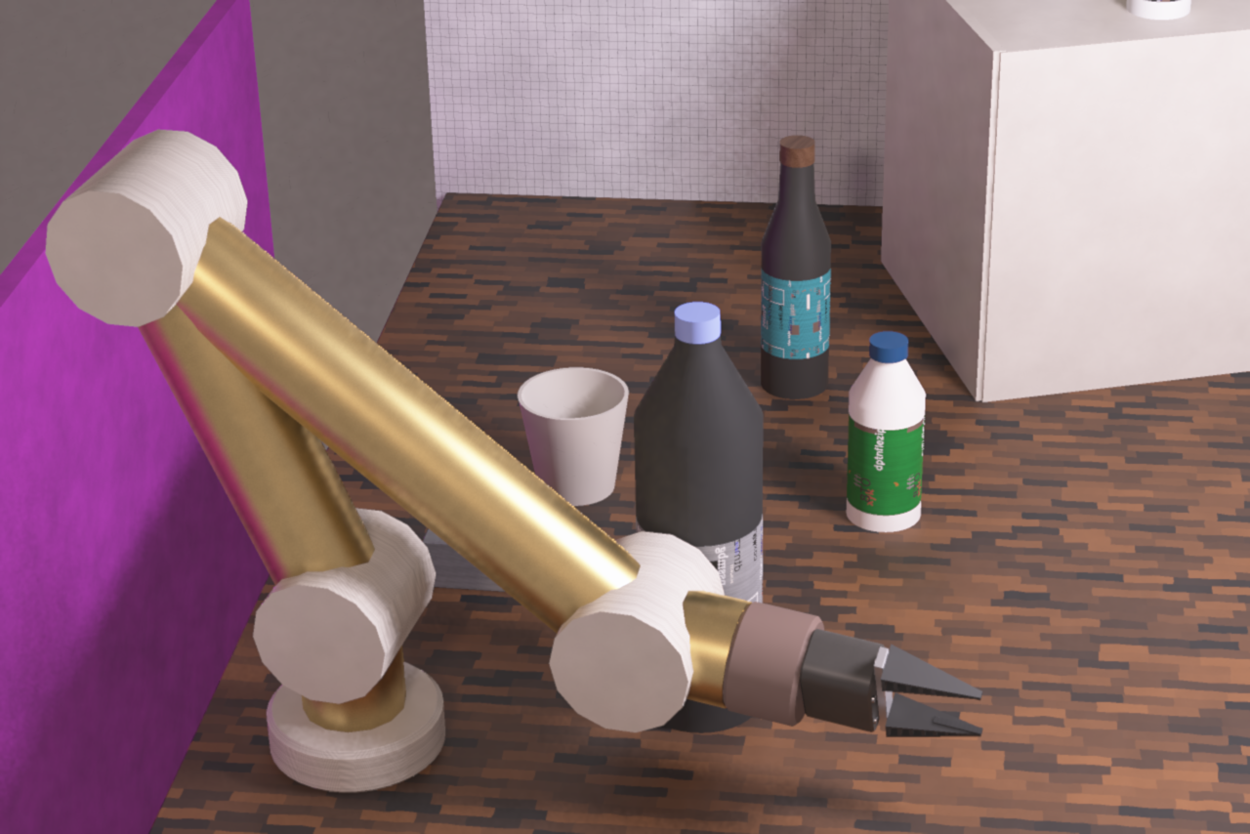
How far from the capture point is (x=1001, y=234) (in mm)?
2146

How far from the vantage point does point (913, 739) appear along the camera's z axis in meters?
1.79

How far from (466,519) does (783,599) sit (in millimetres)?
382

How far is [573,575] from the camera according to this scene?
1.66 m

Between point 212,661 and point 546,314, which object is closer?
point 546,314

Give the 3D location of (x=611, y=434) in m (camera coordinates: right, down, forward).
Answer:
(-0.011, 0.014, 2.054)

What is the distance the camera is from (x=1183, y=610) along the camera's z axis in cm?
192.5

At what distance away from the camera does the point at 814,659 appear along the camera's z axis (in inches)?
64.49

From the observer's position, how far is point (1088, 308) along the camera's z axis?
2.20m

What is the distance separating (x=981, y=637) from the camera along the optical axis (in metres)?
1.90

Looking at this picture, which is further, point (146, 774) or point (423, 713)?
point (146, 774)

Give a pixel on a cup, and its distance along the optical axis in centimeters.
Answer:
(575, 430), 203.4 centimeters

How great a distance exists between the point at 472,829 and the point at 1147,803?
1.499 feet

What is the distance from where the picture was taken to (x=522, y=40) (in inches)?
100.54

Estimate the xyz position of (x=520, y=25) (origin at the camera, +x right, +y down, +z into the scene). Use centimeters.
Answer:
(-10.4, -39.2, 254.6)

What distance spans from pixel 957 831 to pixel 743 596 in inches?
8.51

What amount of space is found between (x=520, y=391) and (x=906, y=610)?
370 millimetres

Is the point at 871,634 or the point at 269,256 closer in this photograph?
the point at 269,256
